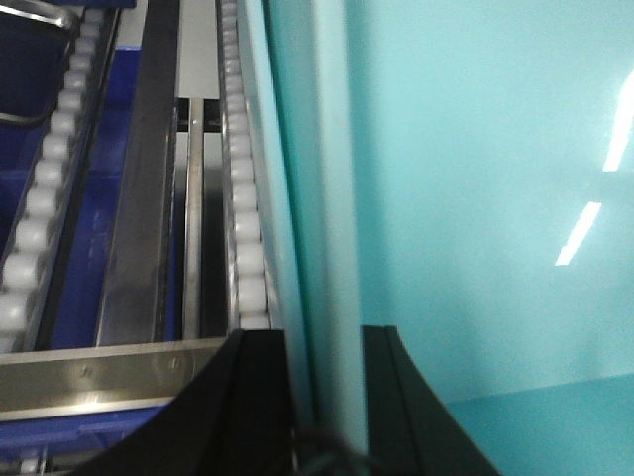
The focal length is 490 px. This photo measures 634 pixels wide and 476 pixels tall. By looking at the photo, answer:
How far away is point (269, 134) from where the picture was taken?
11.4 cm

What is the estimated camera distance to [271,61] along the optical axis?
0.123 m

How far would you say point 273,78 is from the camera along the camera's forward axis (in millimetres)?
120

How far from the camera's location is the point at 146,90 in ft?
1.569

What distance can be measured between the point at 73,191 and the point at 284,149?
1.219ft

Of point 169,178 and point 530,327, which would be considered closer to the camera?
point 530,327

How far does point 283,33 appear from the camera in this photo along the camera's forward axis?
0.391ft

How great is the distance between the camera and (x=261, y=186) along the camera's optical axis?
0.381 feet

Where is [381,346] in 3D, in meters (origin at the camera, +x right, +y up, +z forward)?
(0.015, -0.026, 0.097)

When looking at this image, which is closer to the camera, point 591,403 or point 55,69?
point 591,403

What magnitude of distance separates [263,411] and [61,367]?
27.2 cm

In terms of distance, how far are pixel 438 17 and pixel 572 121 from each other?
0.233 ft

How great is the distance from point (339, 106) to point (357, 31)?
12.3cm

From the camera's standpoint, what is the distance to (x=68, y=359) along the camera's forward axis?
0.997ft

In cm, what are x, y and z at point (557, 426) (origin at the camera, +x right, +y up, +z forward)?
(10.4, -8.7, 20.3)

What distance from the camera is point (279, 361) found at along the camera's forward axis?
9.5 centimetres

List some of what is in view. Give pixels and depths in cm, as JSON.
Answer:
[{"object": "steel crossbar", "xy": [100, 371], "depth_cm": 30.8}, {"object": "pale cyan bin", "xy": [475, 199], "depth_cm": 20.1}]

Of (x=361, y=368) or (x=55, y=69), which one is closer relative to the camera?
(x=361, y=368)
